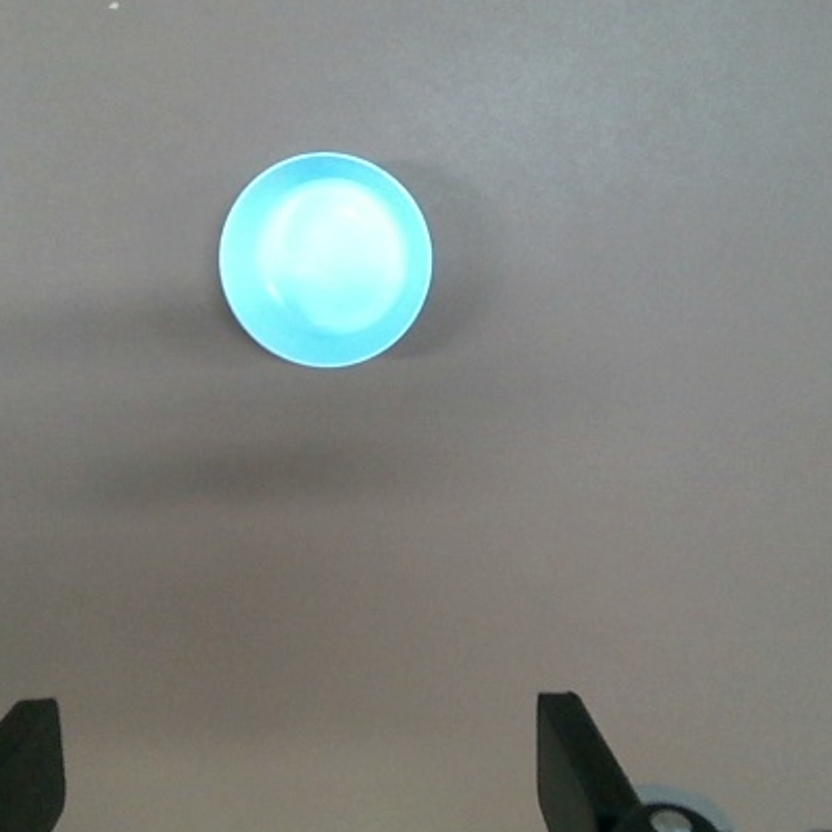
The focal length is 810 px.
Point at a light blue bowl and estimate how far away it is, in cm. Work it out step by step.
Location: (328, 245)
Edge pixels: (325, 153), (325, 365)
Apparent size = 365 - 153 = 212 px
Real size ≈ 12.1 cm
Depth = focal length × real size / apparent size = 810 × 12.1 / 212 = 46.2 cm
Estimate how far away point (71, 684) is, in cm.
58.4
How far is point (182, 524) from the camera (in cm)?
54.6
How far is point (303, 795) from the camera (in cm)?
59.7
